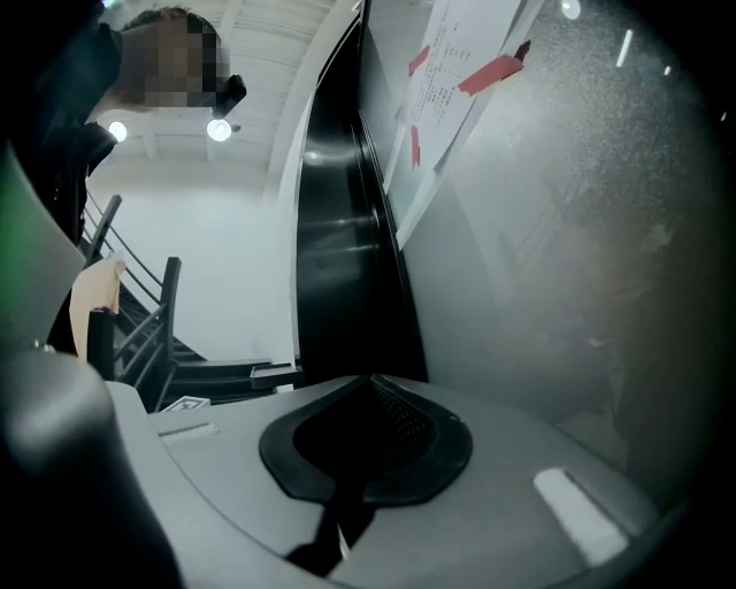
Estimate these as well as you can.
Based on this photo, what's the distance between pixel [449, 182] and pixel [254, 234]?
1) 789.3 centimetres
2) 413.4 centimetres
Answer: 2
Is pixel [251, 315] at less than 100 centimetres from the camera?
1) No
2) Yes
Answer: 1
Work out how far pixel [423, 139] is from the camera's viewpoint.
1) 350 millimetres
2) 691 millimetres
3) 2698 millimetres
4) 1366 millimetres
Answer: 1
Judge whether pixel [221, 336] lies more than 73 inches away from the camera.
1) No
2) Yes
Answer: 2
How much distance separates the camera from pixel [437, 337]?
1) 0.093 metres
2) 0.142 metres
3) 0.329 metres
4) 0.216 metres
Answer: 3
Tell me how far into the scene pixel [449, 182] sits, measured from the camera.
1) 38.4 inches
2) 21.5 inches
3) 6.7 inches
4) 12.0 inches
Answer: 4
